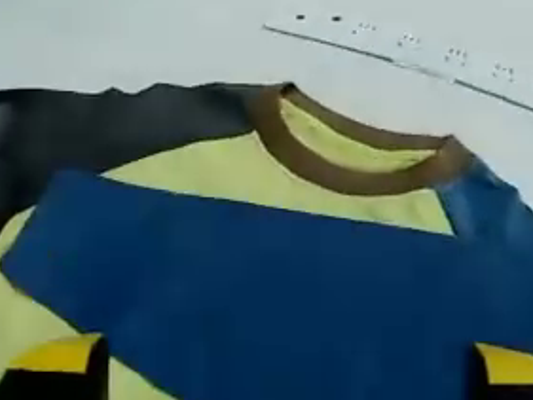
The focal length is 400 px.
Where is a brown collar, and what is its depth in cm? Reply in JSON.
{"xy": [452, 158], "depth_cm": 22.9}
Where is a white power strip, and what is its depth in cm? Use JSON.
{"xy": [532, 90], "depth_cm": 27.8}
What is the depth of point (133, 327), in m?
0.17
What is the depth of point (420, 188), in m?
0.22
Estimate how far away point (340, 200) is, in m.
0.22
